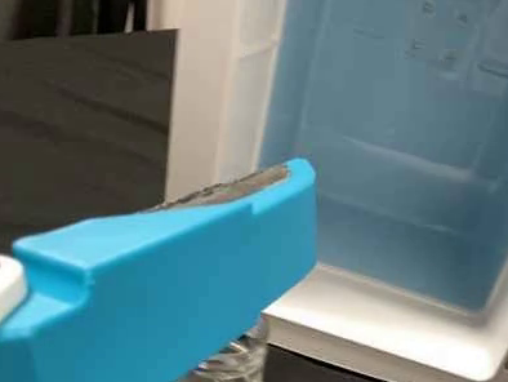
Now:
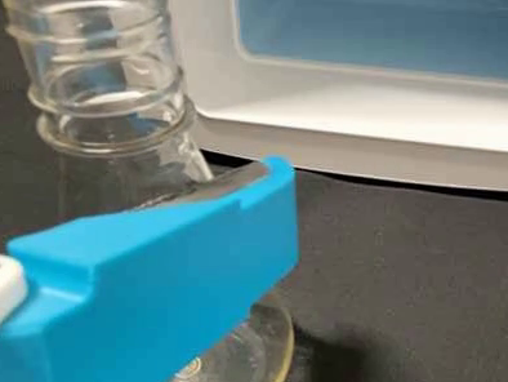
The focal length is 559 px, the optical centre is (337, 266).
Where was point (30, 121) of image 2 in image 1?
hidden
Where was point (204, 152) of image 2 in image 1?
hidden
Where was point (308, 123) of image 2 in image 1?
[294, 315]
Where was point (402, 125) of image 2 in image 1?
[363, 329]
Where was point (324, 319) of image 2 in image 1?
out of view
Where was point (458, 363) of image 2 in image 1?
out of view
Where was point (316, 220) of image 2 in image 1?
out of view
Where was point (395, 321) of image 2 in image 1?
out of view
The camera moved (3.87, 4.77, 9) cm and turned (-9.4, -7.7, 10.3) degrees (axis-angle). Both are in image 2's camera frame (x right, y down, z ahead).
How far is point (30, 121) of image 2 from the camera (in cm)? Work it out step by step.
In image 1: hidden, so can't triangulate
Estimated depth ~ 35.6 cm
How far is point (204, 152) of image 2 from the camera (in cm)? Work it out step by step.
In image 1: hidden, so can't triangulate
Estimated depth ~ 32.5 cm
